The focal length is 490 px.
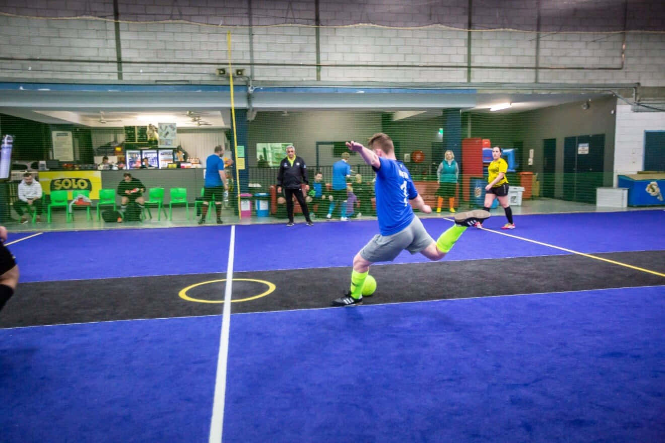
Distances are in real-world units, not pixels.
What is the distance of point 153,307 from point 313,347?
7.45ft

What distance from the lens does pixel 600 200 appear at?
16625 millimetres

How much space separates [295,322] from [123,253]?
5381 mm

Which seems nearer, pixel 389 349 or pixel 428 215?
pixel 389 349

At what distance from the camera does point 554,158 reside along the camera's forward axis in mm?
20234

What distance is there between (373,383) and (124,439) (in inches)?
64.2

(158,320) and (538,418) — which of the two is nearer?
(538,418)

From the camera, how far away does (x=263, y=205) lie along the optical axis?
1513cm

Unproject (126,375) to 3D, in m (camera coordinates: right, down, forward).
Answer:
(-1.56, 1.16, 3.69)

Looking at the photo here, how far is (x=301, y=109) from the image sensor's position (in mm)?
15406

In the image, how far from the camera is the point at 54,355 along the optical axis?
4.11 m

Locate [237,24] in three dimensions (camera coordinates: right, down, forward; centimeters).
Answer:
(-282, -582, 1441)

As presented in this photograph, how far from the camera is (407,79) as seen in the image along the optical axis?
606 inches

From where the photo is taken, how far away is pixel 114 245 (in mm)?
9992

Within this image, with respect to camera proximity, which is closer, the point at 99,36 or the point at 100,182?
the point at 99,36

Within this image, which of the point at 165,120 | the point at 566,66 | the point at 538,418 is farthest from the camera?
the point at 165,120

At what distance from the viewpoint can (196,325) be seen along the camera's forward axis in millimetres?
4816

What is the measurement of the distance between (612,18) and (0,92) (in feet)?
62.2

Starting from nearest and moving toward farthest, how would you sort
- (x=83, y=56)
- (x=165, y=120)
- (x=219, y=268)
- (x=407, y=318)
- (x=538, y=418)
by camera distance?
(x=538, y=418) → (x=407, y=318) → (x=219, y=268) → (x=83, y=56) → (x=165, y=120)

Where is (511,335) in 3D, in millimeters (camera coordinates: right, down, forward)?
(1598, 1021, 4363)

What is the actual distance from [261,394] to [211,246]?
21.8ft

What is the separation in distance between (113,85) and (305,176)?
5977 millimetres

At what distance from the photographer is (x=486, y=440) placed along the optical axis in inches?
108
